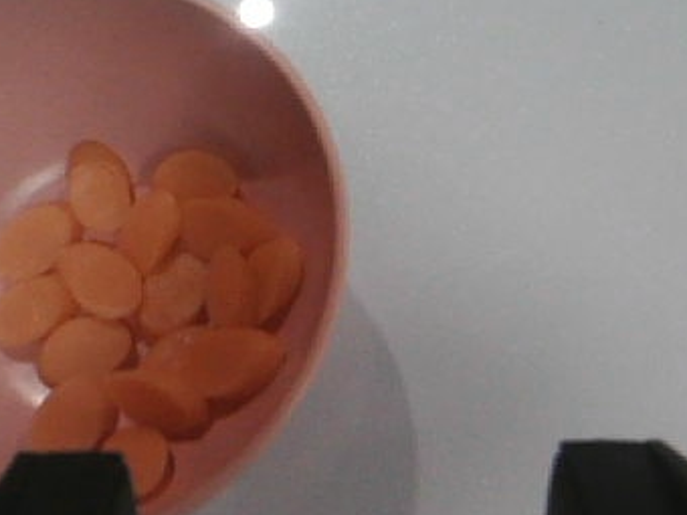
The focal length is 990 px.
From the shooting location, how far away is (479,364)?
26.3 centimetres

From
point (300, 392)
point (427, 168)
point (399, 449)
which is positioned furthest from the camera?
point (427, 168)

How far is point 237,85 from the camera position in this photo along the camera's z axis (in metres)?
0.24

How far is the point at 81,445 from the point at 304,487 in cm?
5.7

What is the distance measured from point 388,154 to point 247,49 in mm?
64

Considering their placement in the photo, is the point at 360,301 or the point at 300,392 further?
the point at 360,301

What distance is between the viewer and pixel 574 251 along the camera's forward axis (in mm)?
270

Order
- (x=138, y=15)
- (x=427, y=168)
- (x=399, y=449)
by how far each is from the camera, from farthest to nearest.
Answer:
(x=427, y=168) → (x=399, y=449) → (x=138, y=15)

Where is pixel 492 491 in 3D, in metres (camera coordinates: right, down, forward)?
(0.037, 0.059, 0.253)

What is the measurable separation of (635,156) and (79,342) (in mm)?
159

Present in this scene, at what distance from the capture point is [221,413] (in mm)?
241

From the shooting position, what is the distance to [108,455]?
10.9cm

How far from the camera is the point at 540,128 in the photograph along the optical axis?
28.2 centimetres

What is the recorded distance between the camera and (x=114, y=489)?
4.09 inches

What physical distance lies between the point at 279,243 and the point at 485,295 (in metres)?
0.06

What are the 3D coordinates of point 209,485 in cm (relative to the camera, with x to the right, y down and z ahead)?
(-2.7, 4.6, 19.9)

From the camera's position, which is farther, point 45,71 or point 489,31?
point 489,31

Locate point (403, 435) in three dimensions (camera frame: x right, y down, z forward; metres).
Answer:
(0.015, 0.046, 0.259)

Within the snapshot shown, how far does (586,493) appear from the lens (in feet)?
0.36

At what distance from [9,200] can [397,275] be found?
105 mm

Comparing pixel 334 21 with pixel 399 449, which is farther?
pixel 334 21

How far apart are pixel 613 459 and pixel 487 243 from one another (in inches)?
6.53

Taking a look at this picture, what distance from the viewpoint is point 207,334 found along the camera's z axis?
25.0 centimetres
